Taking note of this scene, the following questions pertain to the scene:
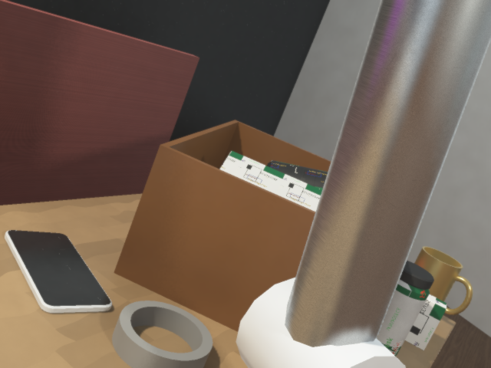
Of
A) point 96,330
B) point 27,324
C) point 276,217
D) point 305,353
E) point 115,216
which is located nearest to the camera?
point 305,353

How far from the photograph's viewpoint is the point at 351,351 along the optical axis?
1.207ft

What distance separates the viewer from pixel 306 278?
378 millimetres

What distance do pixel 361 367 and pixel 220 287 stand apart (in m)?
0.30

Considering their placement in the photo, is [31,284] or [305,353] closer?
[305,353]

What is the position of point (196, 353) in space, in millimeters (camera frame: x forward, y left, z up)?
(532, 48, -164)

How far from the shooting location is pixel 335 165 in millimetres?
357

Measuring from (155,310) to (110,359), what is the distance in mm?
84

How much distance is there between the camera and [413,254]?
12.055 ft

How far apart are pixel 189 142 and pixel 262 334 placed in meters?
0.36

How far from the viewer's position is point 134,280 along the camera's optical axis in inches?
26.13

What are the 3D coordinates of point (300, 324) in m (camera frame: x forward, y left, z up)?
(0.382, -0.038, -0.098)

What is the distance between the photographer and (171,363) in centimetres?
51.0

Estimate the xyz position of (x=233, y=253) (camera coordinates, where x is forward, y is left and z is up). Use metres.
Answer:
(0.632, 0.014, -0.080)

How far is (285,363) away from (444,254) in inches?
26.28

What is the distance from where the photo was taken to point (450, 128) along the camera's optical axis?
1.080 ft

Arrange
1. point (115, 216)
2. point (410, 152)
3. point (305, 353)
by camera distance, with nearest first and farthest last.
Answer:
point (410, 152) < point (305, 353) < point (115, 216)

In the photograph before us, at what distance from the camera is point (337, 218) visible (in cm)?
35.3

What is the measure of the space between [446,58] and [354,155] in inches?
3.02

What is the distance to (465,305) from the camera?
910mm

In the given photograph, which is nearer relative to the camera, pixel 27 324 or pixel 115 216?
pixel 27 324

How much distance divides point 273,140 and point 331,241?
0.65m
